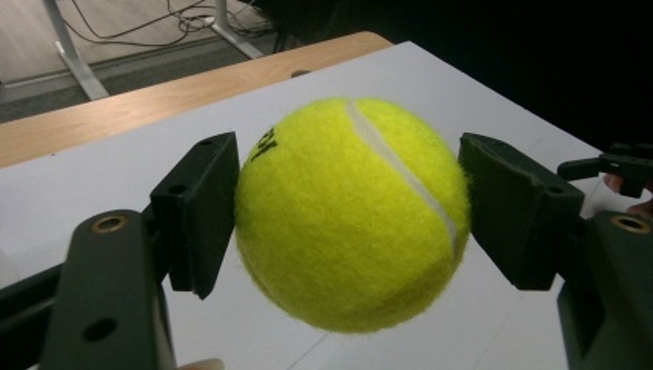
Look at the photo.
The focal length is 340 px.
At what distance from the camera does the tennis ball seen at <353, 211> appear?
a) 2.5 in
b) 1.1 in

a

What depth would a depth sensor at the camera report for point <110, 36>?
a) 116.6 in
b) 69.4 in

b

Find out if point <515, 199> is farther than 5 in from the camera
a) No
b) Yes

a

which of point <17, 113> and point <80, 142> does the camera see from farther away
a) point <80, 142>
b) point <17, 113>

b

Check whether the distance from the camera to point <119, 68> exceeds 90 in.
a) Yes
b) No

b

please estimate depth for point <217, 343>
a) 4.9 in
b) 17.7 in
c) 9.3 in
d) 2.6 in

c

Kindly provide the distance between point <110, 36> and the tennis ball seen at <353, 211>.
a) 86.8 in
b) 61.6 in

a

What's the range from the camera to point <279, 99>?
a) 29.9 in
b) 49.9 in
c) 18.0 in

c

